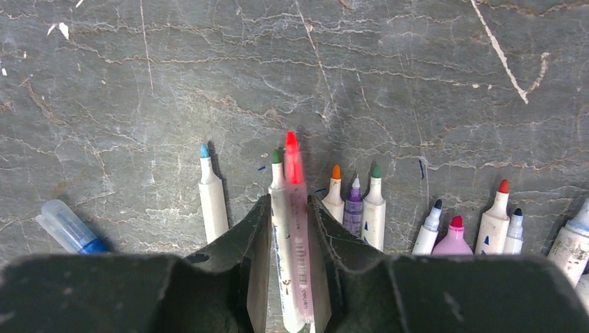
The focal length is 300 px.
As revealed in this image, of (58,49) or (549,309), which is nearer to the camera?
(549,309)

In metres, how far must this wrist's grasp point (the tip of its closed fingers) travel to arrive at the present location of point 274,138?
0.035

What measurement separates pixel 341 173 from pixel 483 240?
0.279 feet

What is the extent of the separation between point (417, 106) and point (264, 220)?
101 millimetres

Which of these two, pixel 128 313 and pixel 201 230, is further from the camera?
pixel 201 230

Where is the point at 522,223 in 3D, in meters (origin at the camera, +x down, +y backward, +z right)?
(0.031, -0.165, 0.127)

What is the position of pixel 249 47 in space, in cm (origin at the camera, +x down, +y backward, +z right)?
(-6.1, -15.2, -2.2)

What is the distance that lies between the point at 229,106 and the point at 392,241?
11.8cm

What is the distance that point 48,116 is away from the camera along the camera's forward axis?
0.540 feet

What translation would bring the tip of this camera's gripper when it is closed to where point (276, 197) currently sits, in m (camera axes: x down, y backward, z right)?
(-0.003, 0.007, -0.006)

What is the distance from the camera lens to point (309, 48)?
15.1 centimetres

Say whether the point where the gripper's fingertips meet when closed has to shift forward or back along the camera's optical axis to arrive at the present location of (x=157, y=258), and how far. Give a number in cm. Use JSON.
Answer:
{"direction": "back", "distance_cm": 11.5}

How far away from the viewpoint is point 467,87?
0.152 m

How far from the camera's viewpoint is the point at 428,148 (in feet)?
0.521

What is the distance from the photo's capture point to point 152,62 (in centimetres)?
15.6

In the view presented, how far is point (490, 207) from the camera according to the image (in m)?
0.164

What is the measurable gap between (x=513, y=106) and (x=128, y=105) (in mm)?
202

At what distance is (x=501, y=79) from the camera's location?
150 millimetres

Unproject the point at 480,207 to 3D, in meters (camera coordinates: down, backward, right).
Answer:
(0.022, -0.164, 0.104)

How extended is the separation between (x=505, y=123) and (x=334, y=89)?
9.0 cm

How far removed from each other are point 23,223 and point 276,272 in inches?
6.12

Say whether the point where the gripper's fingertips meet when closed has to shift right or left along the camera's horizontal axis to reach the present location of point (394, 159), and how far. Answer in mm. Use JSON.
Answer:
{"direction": "right", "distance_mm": 56}

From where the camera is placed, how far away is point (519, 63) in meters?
0.148

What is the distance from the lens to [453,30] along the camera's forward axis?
0.480 ft

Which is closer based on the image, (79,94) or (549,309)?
(549,309)
